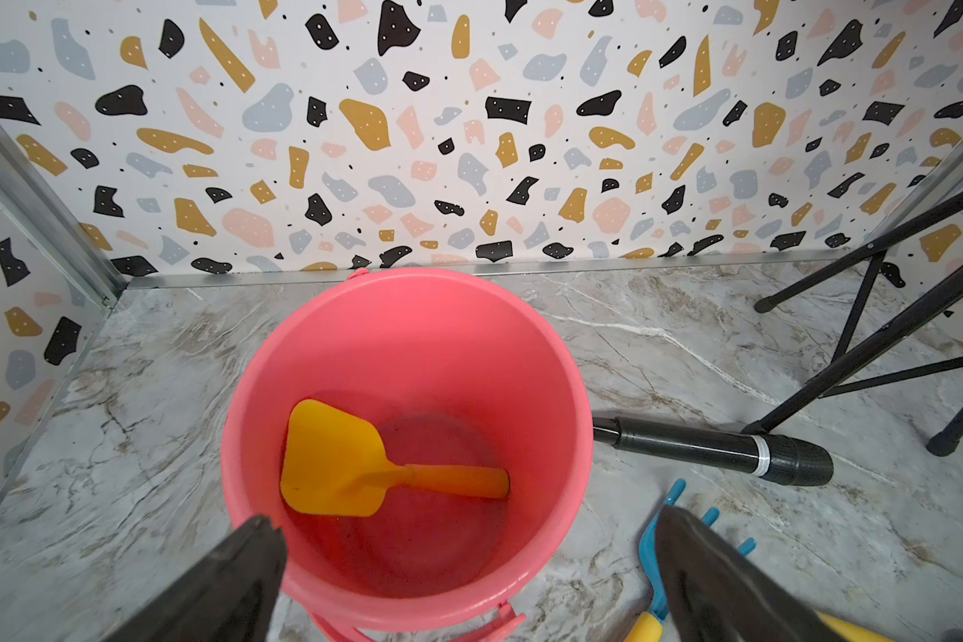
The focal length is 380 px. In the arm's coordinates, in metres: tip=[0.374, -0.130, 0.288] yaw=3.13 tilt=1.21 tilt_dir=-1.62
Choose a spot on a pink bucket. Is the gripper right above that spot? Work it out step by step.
Pink bucket: pixel (420, 337)
Where the gripper would land: (449, 601)
Offset right in the picture ≈ -0.027 m
Offset up in the picture ≈ 0.183 m
Picture right, in the arm's axes = (cos(yaw), sin(yaw)) = (cos(3.13), sin(3.13)) = (-1.000, 0.012)
Picture up, in the arm's axes = (-sin(yaw), cos(yaw)) = (-0.012, -1.000)
Move = offset right × picture right + offset up × picture up = -0.027 × (-1.000, 0.012) + 0.183 × (-0.012, -1.000) = (0.025, -0.183) m
Target = tip + move = (0.374, -0.130) + (0.025, -0.183) = (0.399, -0.313) m
Distance to move = √(0.025² + (-0.183)²) = 0.185 m
Lined up (within 0.02 m)? 0.185 ≥ 0.02, so no
